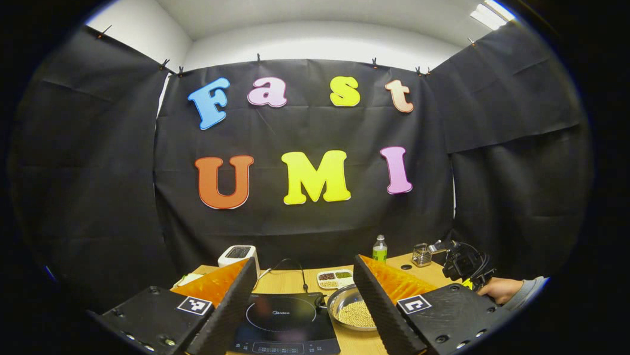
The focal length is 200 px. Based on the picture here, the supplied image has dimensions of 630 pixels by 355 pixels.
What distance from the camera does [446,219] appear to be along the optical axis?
35.64 inches

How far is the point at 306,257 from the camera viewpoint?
870 mm

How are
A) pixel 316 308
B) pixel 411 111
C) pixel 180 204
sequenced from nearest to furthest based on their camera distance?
pixel 316 308 → pixel 180 204 → pixel 411 111

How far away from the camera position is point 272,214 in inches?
34.76

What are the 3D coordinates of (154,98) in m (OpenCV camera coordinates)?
(-0.965, -0.546, 0.750)

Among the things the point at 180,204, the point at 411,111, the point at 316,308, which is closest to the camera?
the point at 316,308

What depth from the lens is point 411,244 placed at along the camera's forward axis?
0.888m

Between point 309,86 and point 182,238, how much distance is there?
1196mm

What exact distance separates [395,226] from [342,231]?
0.945ft

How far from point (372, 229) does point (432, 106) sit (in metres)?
0.967

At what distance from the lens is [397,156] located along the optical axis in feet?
3.134

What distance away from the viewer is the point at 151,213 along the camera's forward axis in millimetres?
705

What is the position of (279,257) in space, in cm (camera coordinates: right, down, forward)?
(-17.1, 44.5, 85.3)

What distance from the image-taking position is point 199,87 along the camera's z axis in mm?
901

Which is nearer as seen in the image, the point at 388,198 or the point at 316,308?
the point at 316,308

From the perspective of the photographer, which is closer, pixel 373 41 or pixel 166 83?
pixel 166 83

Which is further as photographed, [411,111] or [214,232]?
[411,111]

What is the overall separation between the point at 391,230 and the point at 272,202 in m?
0.631

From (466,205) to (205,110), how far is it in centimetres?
160.0

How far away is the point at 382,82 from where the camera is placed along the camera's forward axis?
1.025 meters

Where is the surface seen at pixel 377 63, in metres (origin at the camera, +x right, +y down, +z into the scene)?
(0.461, -0.929, 1.100)

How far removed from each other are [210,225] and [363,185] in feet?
2.654

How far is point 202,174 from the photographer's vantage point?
0.852 metres
